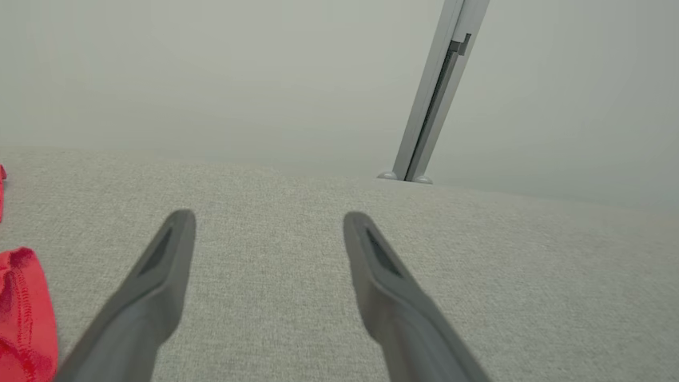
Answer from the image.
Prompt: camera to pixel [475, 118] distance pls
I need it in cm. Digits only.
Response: 74.1

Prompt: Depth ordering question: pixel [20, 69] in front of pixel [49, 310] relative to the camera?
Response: no

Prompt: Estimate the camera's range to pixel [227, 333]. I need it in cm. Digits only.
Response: 21.6

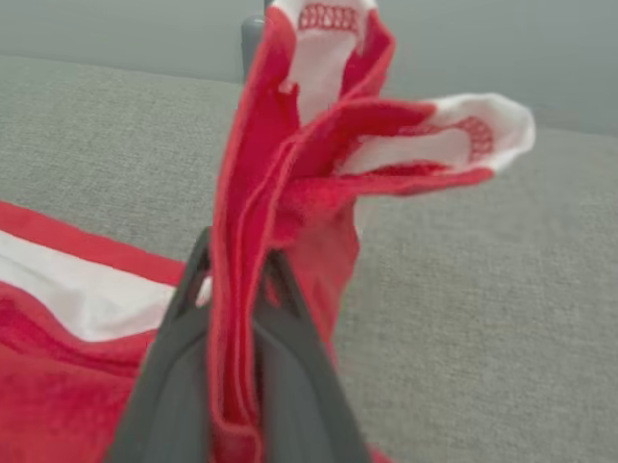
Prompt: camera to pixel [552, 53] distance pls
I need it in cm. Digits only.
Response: 52.6

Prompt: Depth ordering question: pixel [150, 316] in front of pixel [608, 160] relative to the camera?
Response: yes

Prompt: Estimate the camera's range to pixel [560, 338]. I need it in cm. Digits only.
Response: 21.8

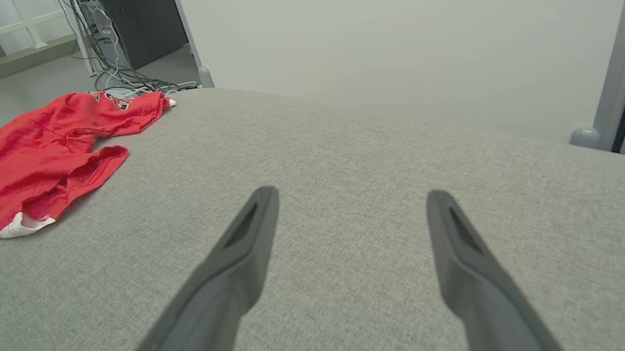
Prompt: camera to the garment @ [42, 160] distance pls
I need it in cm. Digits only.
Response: 41.0

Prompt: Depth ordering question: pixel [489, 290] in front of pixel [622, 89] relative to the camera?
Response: yes

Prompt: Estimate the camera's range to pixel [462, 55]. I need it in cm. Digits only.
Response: 60.1

